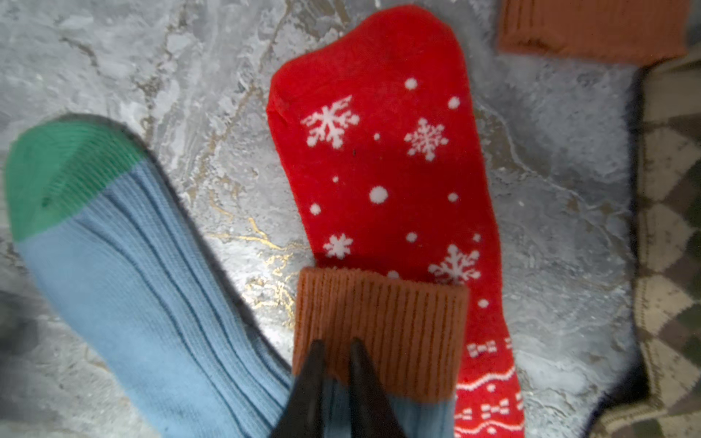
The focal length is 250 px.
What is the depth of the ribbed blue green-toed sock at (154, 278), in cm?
12.7
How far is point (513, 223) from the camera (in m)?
0.113
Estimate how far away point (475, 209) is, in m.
0.106
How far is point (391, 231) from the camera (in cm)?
10.7
